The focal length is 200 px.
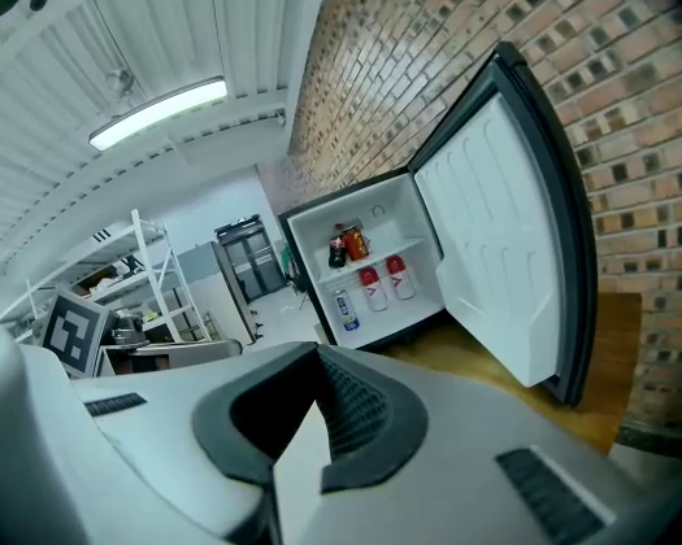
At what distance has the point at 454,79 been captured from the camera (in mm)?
436

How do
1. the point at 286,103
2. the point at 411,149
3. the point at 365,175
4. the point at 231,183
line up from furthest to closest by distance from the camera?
the point at 231,183
the point at 286,103
the point at 365,175
the point at 411,149

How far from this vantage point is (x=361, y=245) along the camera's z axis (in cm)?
64.5

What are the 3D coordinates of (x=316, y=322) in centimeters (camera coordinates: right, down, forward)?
(-38.6, 80.7, 312.5)

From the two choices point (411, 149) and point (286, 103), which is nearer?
point (411, 149)

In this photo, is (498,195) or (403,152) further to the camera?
(403,152)

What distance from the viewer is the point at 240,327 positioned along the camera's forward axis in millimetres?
2915

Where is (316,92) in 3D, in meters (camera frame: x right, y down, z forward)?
(-0.161, -1.368, 1.119)

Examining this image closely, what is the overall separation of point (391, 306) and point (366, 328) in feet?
0.45

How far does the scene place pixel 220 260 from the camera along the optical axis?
285.0cm

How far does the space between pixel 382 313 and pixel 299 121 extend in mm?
1978

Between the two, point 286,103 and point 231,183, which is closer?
point 286,103

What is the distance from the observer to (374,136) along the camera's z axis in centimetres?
92.5

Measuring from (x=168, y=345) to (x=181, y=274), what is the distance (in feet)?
7.44

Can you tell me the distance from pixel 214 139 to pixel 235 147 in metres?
0.30

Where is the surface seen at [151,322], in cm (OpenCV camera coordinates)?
(-160.9, 50.4, 125.9)

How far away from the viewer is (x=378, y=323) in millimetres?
661

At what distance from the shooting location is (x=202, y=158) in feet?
5.84

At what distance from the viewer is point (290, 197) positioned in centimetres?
331.3

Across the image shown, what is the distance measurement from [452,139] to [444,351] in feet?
1.60

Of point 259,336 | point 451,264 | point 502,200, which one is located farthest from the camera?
point 259,336

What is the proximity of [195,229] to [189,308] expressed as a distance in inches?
136.19

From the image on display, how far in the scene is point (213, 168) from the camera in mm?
1890
